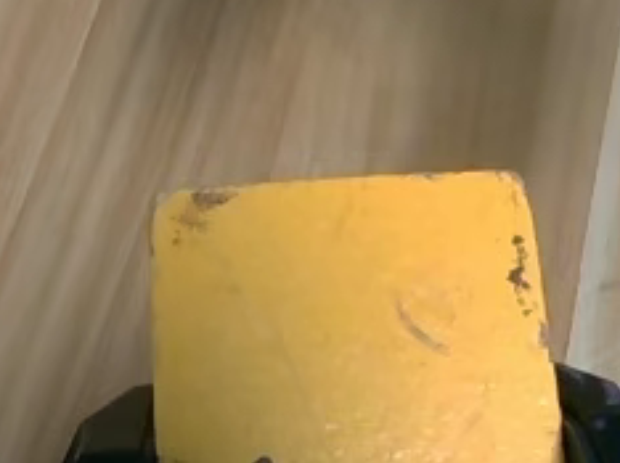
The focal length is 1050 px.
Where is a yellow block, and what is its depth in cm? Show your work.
Location: (359, 377)
Edge pixels: (155, 410), (557, 385)
Size in pixels = √((557 − 155)² + (410 − 385)²) = 403 px
Actual size ≈ 4.0 cm
Distance from the camera = focal length × actual size / size in pixels = 1050 × 4.0 / 403 = 10.4 cm
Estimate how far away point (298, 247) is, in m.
0.111
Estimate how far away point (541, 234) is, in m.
0.259
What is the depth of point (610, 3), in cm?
28.0
